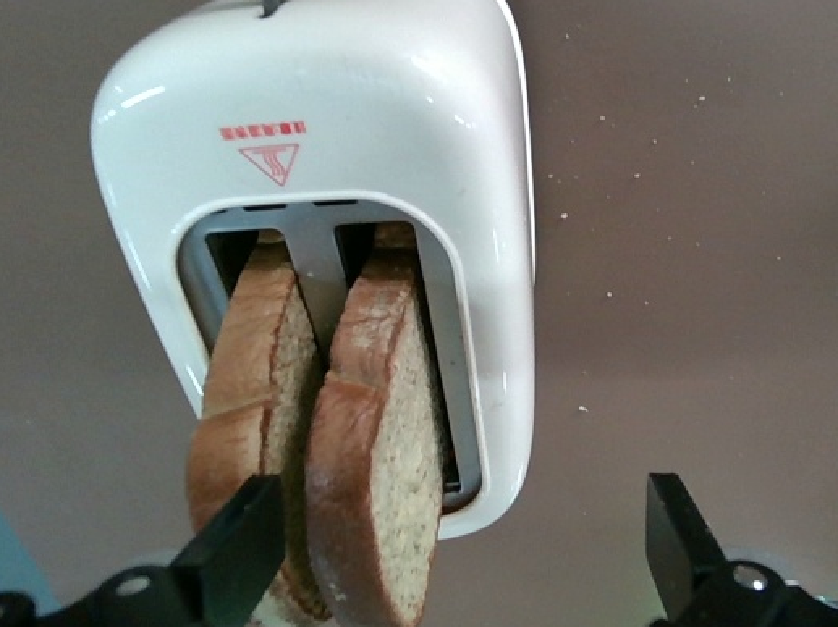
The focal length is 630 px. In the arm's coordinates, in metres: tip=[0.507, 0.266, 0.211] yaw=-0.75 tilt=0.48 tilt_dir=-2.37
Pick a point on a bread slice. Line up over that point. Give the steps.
Bread slice: at (374, 445)
Spot straight below the gripper: (479, 345)
Error right in the picture ≈ -0.024 m
Error up in the picture ≈ 0.009 m (measured in the arm's xy plane; from this camera angle, the point appears below the landing spot)
Picture right, in the arm's axes = (cos(yaw), sin(yaw)) = (cos(-0.75), sin(-0.75)) = (0.732, -0.682)
Picture up, in the arm's axes = (-sin(yaw), cos(yaw)) = (0.682, 0.732)
Move = error right · picture right + error up · picture up = -0.024 · (0.732, -0.682) + 0.009 · (0.682, 0.732) = (-0.011, 0.023) m
Goal = tip + move = (0.507, 0.266) + (-0.011, 0.023) = (0.496, 0.289) m
Length of the move = √((-0.011)² + 0.023²) = 0.025 m
Lined up before the move (within 0.02 m)? 0.025 ≥ 0.02, so no
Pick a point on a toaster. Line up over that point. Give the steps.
Toaster: at (319, 115)
Spot straight below the gripper: (479, 345)
Error right in the picture ≈ -0.040 m
Error up in the picture ≈ 0.081 m
Picture right, in the arm's axes = (cos(yaw), sin(yaw)) = (cos(-0.75), sin(-0.75)) = (0.732, -0.682)
Picture up, in the arm's axes = (-sin(yaw), cos(yaw)) = (0.682, 0.732)
Move = error right · picture right + error up · picture up = -0.040 · (0.732, -0.682) + 0.081 · (0.682, 0.732) = (0.026, 0.087) m
Goal = tip + move = (0.507, 0.266) + (0.026, 0.087) = (0.533, 0.353) m
Length of the move = √(0.026² + 0.087²) = 0.091 m
Lined up before the move (within 0.02 m)? 0.091 ≥ 0.02, so no
